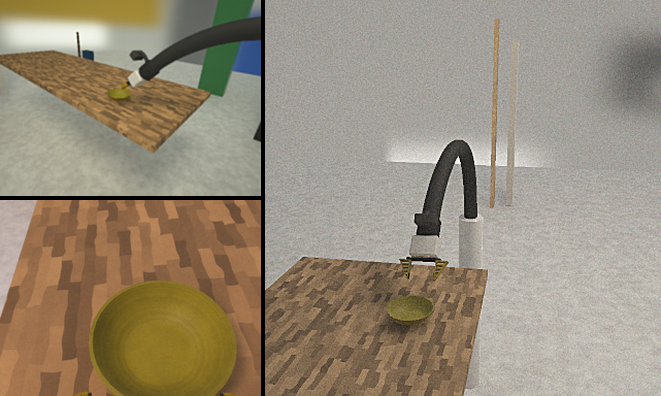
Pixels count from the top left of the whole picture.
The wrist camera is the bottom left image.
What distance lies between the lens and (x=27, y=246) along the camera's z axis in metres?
0.31

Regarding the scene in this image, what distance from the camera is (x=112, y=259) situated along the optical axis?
28.8 cm

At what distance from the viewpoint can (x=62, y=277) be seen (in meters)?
0.28

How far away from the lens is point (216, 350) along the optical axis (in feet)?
0.64

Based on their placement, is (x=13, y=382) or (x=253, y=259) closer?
(x=13, y=382)

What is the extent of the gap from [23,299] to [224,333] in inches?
7.77

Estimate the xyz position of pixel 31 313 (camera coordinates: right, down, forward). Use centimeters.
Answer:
(-9.9, 1.5, 24.9)

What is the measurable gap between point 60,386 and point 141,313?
9.2cm

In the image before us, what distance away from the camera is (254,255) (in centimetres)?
27.8

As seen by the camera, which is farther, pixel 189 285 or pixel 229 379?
pixel 189 285

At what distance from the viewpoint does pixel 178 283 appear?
22.0 cm

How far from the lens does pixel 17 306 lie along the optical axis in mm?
255

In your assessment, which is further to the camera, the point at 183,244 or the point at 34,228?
the point at 34,228

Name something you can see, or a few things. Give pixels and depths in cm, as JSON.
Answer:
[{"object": "bowl", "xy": [162, 342], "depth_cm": 21.6}]

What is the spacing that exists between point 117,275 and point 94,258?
0.04 meters

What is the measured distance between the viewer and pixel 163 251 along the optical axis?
0.29 metres

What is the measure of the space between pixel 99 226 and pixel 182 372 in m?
0.22

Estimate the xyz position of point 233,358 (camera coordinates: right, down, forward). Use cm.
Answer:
(7.2, 4.2, 17.6)
